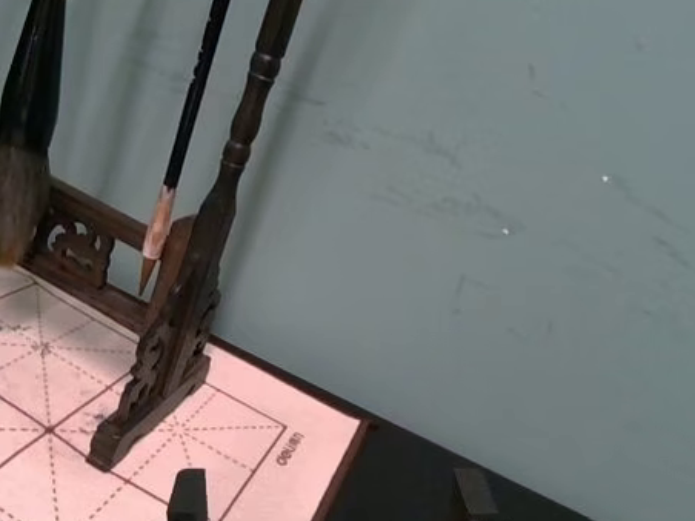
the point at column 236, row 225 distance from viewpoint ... 421 millimetres
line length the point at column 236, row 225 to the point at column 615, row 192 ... 240 millimetres
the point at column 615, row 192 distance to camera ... 366 millimetres
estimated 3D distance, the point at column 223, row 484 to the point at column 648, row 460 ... 279 millimetres
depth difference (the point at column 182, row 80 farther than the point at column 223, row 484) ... 92 millimetres
